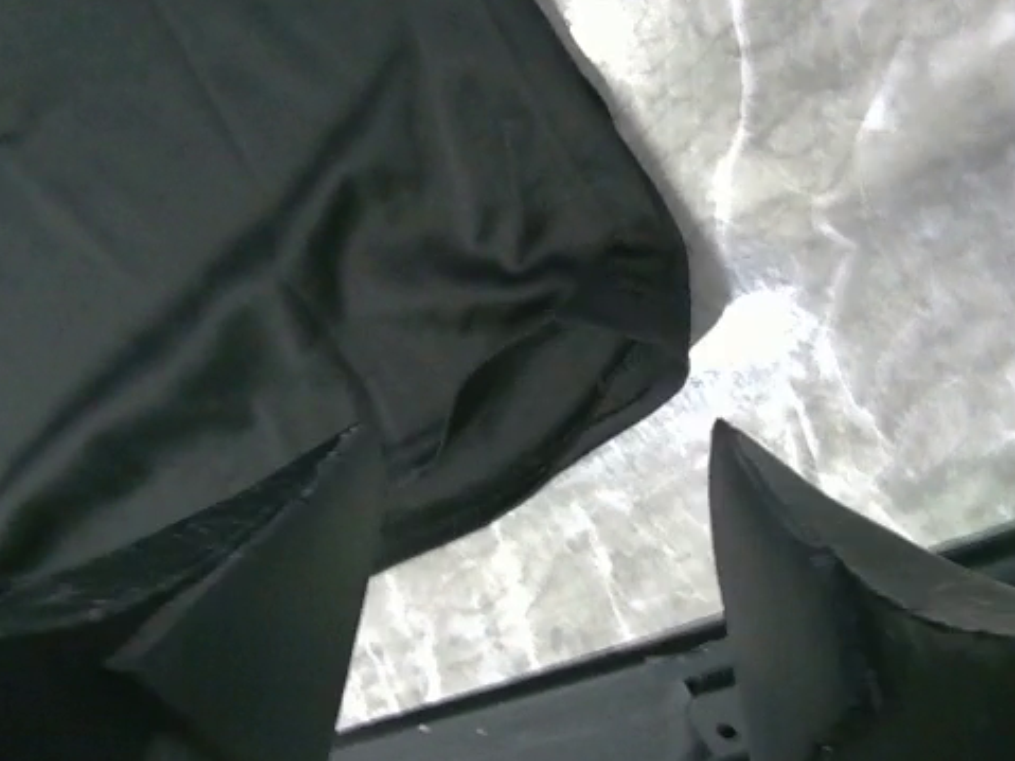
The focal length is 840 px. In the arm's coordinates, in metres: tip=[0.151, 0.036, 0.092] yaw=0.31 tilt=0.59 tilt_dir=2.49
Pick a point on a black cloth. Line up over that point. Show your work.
Black cloth: pixel (255, 177)
Going straight down, the gripper lands at: (670, 292)
Gap right in the picture: about -0.134 m
Gap up in the picture: about 0.021 m
Picture right, in the arm's axes = (cos(yaw), sin(yaw)) = (cos(0.31), sin(0.31)) = (0.952, 0.305)
Picture up, in the arm's axes = (-sin(yaw), cos(yaw)) = (-0.305, 0.952)
Move = gap right * picture right + gap up * picture up = -0.134 * (0.952, 0.305) + 0.021 * (-0.305, 0.952) = (-0.134, -0.021) m
New position = tip + move = (0.151, 0.036) + (-0.134, -0.021) = (0.017, 0.015) m
Length of the move = sqrt((-0.134)^2 + (-0.021)^2) = 0.136 m
Lined up already (within 0.02 m)? 0.136 >= 0.02, so no
